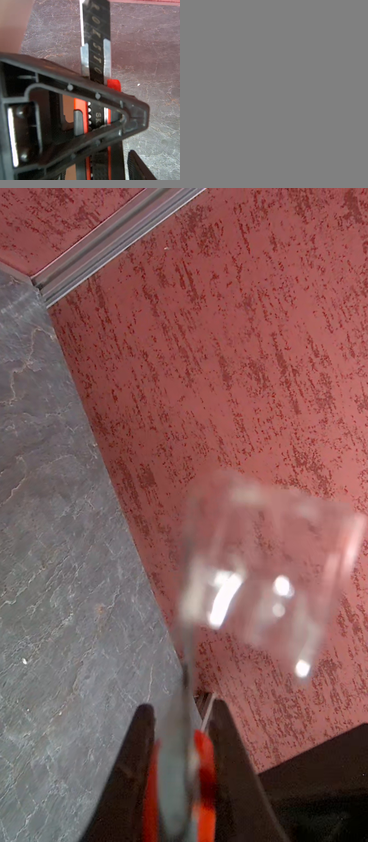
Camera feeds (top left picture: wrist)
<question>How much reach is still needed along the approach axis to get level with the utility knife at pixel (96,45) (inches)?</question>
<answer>About 0.9 in.</answer>
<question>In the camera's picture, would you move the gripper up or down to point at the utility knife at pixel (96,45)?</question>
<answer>Up, in its own frame.</answer>
